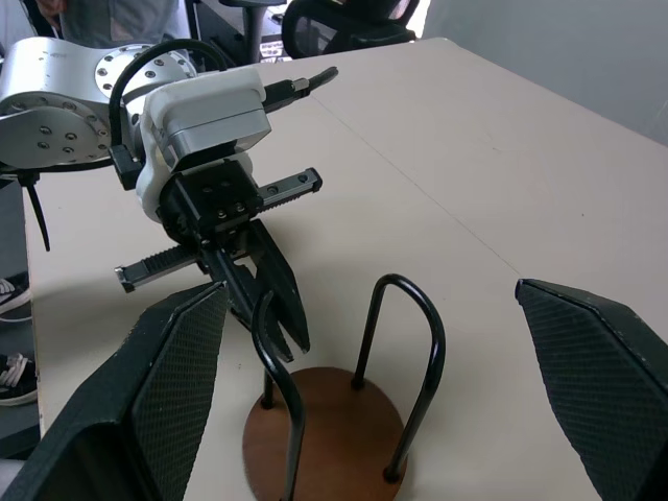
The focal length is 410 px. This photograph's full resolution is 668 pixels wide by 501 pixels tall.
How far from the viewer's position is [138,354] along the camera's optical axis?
67 mm

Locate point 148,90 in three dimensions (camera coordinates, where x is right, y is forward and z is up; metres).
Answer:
(-0.102, 0.231, 0.091)

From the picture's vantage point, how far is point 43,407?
0.921 ft

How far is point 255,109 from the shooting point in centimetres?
17.6

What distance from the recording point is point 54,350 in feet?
1.015

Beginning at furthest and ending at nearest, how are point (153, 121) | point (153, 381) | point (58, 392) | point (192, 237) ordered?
point (58, 392) → point (192, 237) → point (153, 121) → point (153, 381)

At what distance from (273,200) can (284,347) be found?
80 mm

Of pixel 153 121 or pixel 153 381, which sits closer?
pixel 153 381

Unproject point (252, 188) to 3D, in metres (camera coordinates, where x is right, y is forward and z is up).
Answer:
(-0.040, 0.212, 0.033)

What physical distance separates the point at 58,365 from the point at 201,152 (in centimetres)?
23.0

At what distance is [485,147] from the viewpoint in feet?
1.868

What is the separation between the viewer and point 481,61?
0.835 meters

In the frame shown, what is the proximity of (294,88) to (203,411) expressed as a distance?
0.649 feet

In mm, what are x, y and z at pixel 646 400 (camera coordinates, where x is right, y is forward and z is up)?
(48, 62, -23)

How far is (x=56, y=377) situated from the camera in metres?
0.295

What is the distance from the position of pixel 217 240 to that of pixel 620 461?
18.4 centimetres

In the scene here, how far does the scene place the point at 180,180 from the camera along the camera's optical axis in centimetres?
20.0

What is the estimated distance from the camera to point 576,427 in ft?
0.261

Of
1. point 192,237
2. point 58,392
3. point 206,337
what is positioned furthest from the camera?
point 58,392

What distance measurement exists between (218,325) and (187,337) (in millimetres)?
18

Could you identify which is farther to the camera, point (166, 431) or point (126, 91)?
point (126, 91)

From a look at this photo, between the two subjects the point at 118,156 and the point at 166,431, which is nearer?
the point at 166,431

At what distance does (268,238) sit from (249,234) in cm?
1.0
